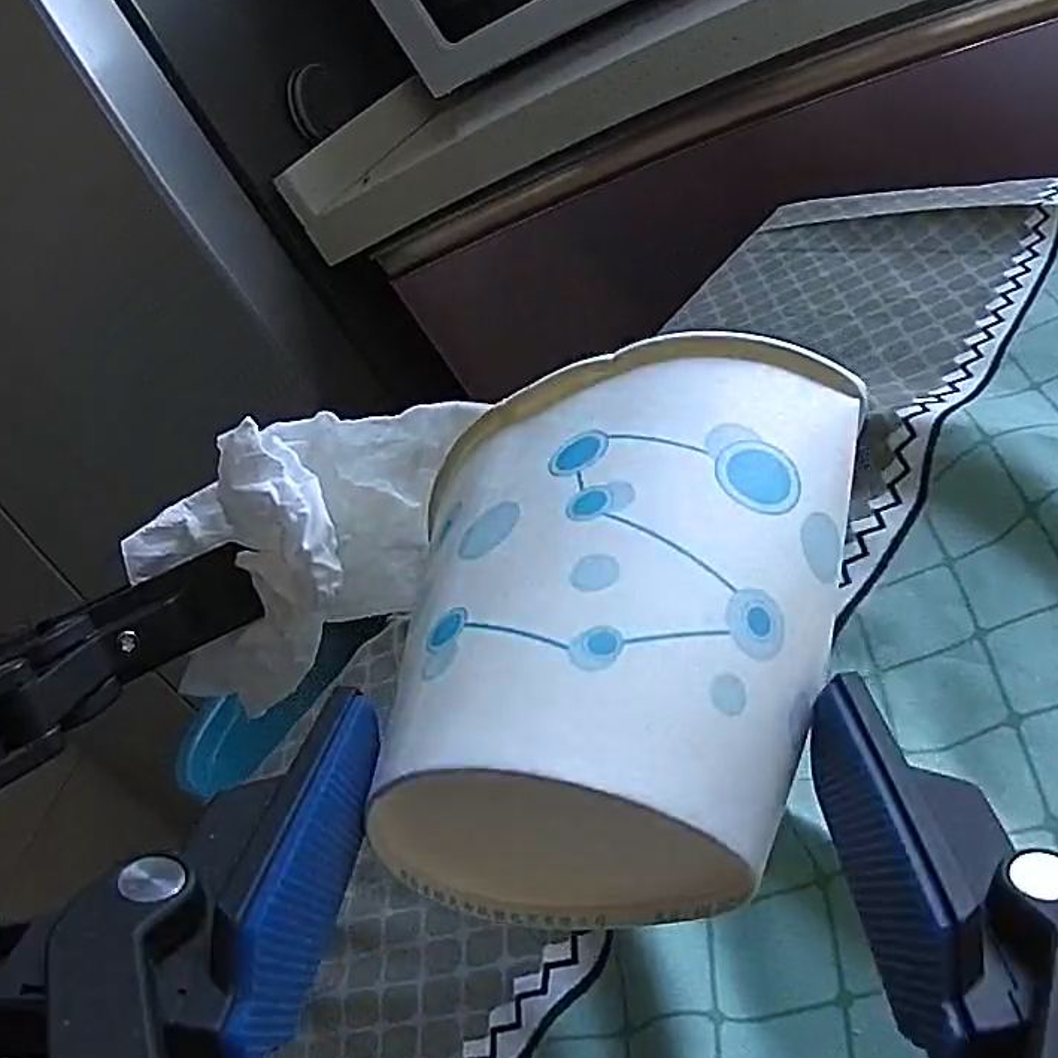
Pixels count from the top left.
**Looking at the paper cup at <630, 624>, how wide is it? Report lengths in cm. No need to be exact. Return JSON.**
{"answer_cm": 6}

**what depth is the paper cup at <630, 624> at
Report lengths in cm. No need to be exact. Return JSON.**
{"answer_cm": 11}

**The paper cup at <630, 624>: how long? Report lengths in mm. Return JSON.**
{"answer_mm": 91}

